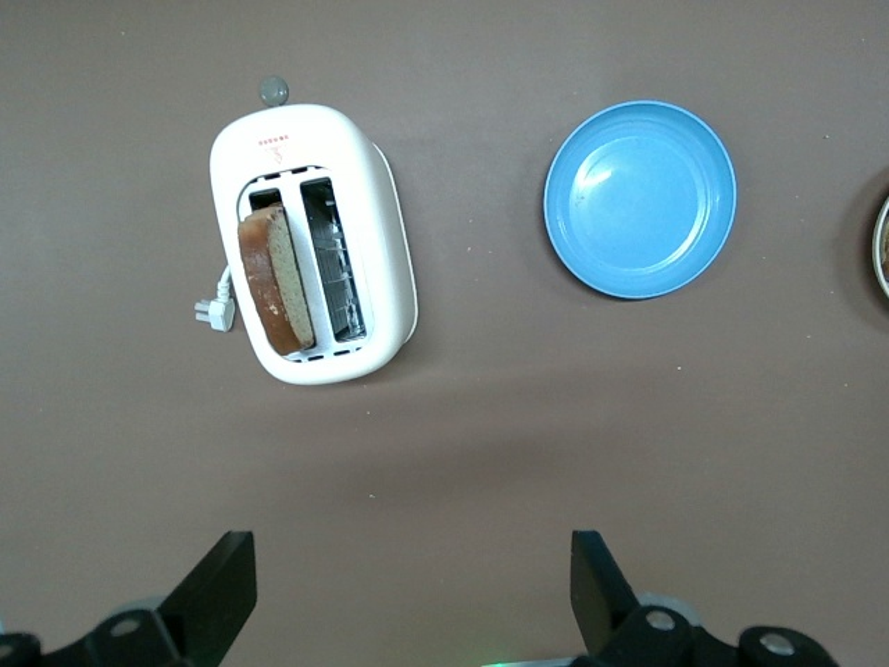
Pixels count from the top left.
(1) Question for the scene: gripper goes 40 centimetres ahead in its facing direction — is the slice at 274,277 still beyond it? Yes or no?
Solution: no
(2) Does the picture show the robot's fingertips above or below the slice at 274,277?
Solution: below
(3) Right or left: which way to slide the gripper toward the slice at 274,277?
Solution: left
